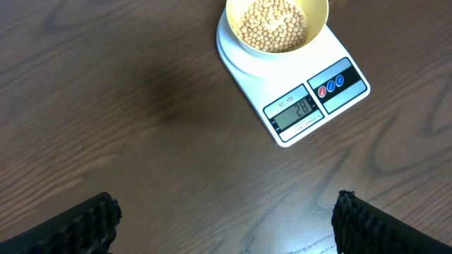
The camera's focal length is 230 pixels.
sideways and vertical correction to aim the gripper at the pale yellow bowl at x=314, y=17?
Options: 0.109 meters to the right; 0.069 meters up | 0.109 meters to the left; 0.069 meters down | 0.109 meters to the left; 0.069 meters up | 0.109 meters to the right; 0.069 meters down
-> 0.109 meters to the right; 0.069 meters up
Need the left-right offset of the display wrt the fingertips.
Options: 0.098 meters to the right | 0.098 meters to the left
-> 0.098 meters to the right
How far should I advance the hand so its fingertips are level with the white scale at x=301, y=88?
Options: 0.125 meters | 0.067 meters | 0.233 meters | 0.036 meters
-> 0.233 meters
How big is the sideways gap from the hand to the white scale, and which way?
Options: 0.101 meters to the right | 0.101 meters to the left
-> 0.101 meters to the right
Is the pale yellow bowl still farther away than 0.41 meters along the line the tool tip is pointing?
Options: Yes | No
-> No
